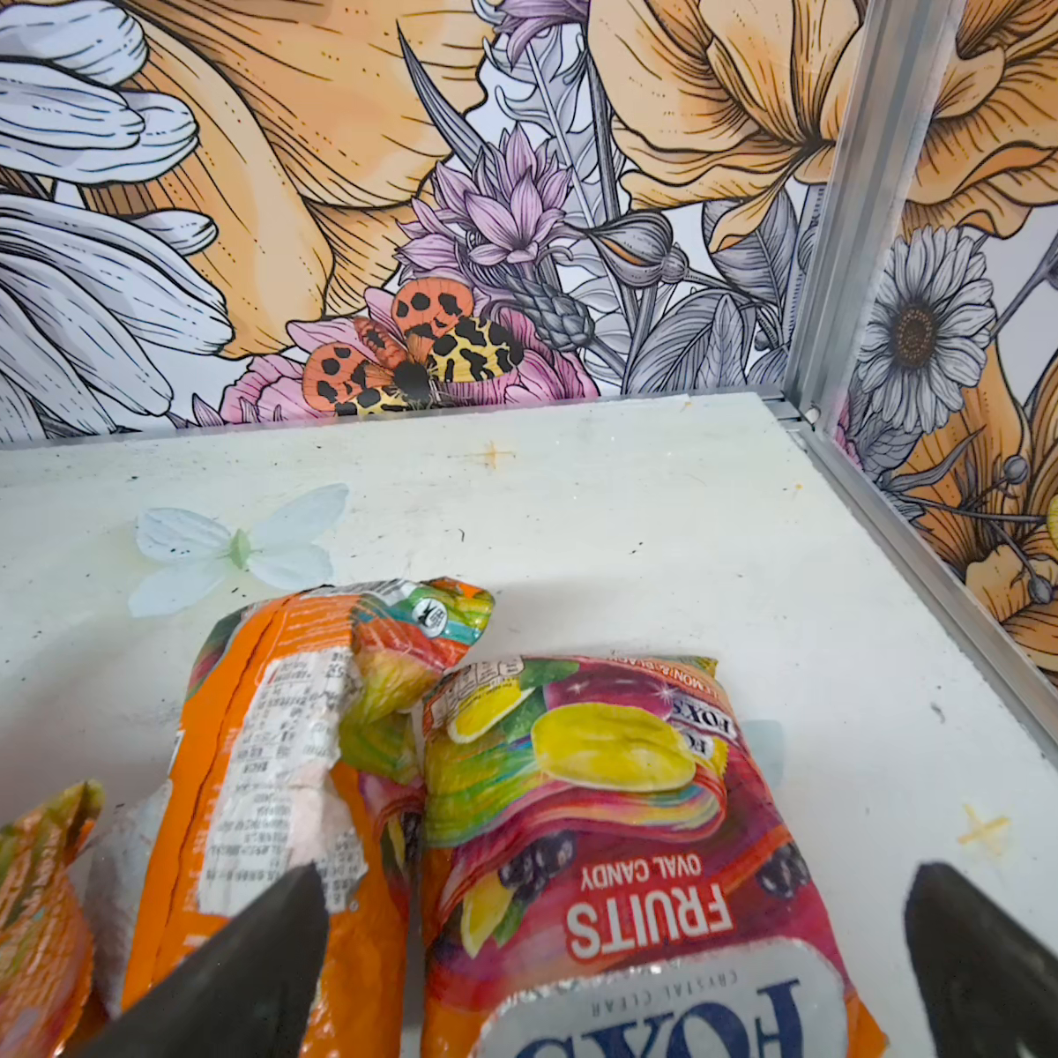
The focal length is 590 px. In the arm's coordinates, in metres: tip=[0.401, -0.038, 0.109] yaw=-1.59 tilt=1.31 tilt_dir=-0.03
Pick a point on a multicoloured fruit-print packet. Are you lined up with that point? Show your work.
Multicoloured fruit-print packet: at (625, 920)
Going straight down, the gripper lands at: (602, 1011)
Error right in the image: about 0.005 m
Error up in the image: about 0.018 m
Image right, in the arm's axes = (cos(yaw), sin(yaw)) = (cos(-1.59), sin(-1.59)) = (-0.019, -1.000)
Image up, in the arm's axes = (-sin(yaw), cos(yaw)) = (1.000, -0.019)
Move = error right * image right + error up * image up = 0.005 * (-0.019, -1.000) + 0.018 * (1.000, -0.019) = (0.018, -0.005) m
Target = tip + move = (0.401, -0.038) + (0.018, -0.005) = (0.419, -0.043) m
Distance to move = sqrt(0.018^2 + (-0.005)^2) = 0.019 m
Lined up (within 0.02 m)? 0.019 < 0.02, so yes
